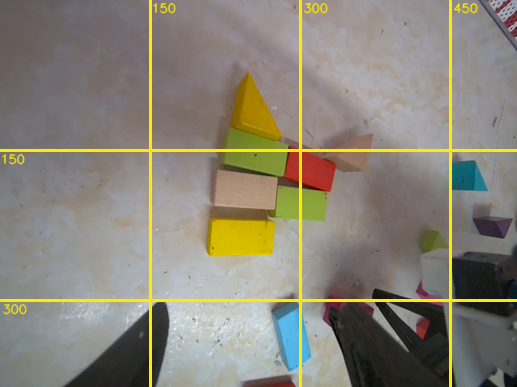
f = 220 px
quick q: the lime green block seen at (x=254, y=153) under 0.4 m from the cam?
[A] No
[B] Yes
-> B
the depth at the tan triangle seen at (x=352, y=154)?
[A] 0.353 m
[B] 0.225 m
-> B
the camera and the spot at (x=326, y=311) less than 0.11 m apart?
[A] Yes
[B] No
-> B
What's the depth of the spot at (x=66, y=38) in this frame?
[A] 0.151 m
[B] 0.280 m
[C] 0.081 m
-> A
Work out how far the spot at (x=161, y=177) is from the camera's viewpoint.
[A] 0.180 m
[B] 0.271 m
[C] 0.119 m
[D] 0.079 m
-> A
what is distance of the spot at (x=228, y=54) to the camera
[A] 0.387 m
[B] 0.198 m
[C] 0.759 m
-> B
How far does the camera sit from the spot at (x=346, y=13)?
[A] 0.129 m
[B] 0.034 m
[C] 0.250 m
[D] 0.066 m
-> C
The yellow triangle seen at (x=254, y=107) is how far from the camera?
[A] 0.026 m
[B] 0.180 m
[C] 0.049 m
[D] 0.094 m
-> B
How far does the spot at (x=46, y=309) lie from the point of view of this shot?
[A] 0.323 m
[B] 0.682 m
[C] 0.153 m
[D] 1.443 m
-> C
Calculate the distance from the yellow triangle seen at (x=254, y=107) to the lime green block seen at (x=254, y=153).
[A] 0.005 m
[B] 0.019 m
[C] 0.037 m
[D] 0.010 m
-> C
